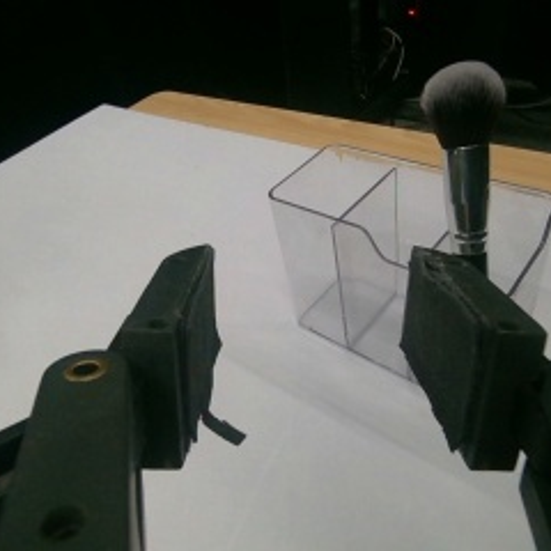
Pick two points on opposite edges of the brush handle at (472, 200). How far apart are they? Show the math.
Real span ≈ 1.8 cm
Edges: (446, 200), (487, 200)
Span in the image = 487 - 446 = 41 px
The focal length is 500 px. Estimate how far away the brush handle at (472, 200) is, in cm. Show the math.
Distance from the camera = focal length * real span / span in the image = 500 * 1.8 / 41 = 22.0 cm
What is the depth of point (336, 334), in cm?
30.5
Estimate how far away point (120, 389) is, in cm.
6.7
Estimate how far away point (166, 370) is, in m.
0.076
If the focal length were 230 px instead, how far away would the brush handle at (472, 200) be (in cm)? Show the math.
Distance from the camera = focal length * real span / span in the image = 230 * 1.8 / 41 = 10.1 cm
